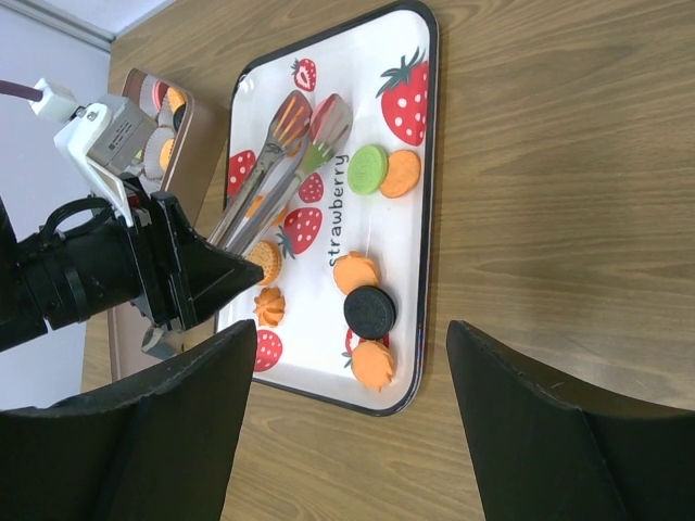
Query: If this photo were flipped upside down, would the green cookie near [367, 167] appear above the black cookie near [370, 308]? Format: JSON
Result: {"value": "no"}
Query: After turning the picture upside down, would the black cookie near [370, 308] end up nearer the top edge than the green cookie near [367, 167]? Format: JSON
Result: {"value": "yes"}
